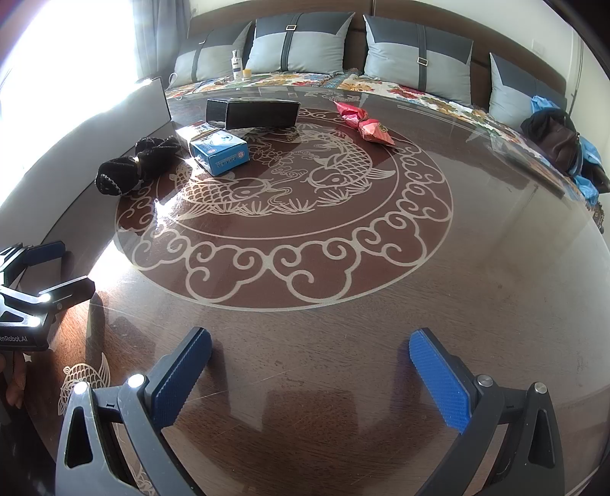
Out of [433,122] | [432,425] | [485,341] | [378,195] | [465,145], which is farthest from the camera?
[433,122]

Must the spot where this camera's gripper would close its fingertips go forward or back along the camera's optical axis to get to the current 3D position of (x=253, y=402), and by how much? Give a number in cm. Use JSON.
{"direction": "back", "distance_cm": 3.5}

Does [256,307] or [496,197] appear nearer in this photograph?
[256,307]

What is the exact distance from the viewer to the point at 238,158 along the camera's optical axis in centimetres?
19.9

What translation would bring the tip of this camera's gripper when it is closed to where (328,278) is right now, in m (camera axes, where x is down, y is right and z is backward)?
(-0.027, 0.010, -0.006)

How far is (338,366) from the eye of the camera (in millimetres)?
105

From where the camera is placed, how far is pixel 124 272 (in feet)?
0.448

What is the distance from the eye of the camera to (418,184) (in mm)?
193

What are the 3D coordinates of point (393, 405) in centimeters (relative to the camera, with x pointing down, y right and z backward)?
(6.9, 4.1, -9.2)

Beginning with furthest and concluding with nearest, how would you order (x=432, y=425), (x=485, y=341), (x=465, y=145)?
(x=465, y=145) > (x=485, y=341) > (x=432, y=425)

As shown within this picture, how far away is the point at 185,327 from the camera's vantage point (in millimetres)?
116

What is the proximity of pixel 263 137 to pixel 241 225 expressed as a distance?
0.488 ft

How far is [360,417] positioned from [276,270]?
0.093 meters

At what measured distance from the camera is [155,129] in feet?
1.031

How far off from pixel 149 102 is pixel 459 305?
1.665 ft

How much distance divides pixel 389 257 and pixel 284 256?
6.6 cm

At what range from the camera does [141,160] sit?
0.185 meters

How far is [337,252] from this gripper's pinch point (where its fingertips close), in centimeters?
4.9

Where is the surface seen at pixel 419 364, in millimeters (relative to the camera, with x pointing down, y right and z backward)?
(48, 52, -95)

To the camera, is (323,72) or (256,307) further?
(323,72)

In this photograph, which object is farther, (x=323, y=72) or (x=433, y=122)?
(x=323, y=72)

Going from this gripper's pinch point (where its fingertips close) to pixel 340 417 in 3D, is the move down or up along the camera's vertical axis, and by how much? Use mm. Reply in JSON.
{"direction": "down", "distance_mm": 35}

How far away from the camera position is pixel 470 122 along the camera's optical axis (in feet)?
1.885

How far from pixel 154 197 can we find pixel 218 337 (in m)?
0.163

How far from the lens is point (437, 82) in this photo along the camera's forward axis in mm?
728

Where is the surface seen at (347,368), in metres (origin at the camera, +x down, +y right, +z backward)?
(0.052, 0.019, -0.105)

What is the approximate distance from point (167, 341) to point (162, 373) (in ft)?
0.162
